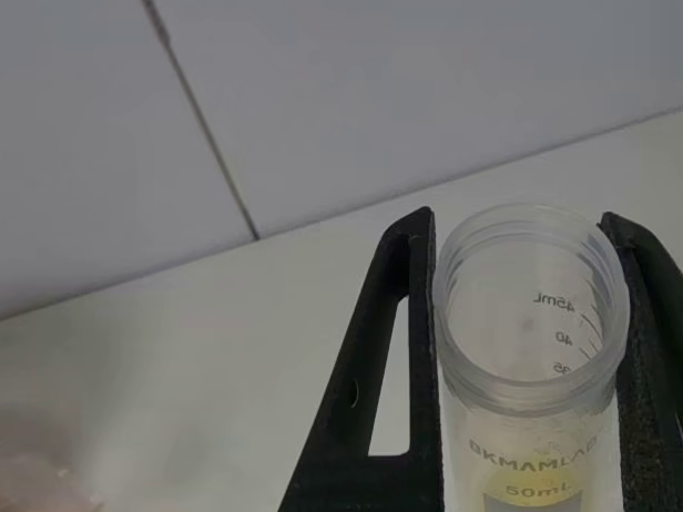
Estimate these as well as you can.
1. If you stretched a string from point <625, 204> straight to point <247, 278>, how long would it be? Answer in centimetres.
25.4 centimeters
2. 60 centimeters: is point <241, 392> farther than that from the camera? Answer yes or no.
No
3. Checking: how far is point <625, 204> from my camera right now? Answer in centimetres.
45.0 centimeters
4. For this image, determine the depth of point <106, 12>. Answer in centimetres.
37.8 centimeters
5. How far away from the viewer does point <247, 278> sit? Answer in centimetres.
48.4 centimeters
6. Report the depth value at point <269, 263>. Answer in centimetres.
48.9 centimeters
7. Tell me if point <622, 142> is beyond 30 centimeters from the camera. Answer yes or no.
Yes
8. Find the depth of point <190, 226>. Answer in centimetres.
48.7 centimeters
